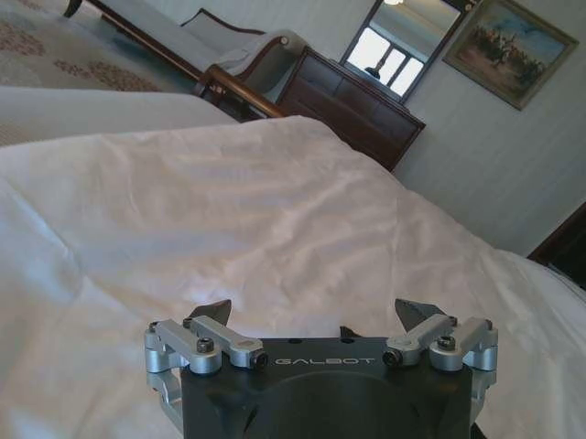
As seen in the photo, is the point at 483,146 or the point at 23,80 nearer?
the point at 23,80

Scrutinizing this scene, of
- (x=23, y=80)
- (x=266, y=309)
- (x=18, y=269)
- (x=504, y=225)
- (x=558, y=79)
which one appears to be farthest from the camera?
(x=504, y=225)

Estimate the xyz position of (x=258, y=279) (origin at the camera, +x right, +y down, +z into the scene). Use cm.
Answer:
(-4.3, 6.4, 42.2)

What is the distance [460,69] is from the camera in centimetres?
307.4

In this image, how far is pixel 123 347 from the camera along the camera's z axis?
272 millimetres

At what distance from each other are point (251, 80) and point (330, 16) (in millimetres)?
995

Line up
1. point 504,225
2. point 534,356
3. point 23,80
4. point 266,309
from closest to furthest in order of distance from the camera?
point 266,309, point 534,356, point 23,80, point 504,225

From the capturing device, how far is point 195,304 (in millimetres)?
343

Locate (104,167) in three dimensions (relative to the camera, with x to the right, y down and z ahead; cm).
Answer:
(-20.9, -6.2, 39.4)

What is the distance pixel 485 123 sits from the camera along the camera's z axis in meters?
3.15

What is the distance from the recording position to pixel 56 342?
0.25 metres

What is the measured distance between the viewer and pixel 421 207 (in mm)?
1325

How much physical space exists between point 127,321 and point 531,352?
771mm

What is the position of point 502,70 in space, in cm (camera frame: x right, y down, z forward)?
(172.8, -128.7, 300.6)

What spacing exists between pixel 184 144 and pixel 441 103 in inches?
123.46

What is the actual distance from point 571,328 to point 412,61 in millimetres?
2736

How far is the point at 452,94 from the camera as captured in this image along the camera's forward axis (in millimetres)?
3152

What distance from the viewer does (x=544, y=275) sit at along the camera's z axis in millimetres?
1353

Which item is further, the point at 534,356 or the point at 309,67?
the point at 309,67

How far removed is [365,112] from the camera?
2.95 m

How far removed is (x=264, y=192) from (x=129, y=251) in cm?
32.5

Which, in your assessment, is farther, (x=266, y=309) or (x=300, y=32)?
(x=300, y=32)

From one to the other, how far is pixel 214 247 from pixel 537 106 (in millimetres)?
3510
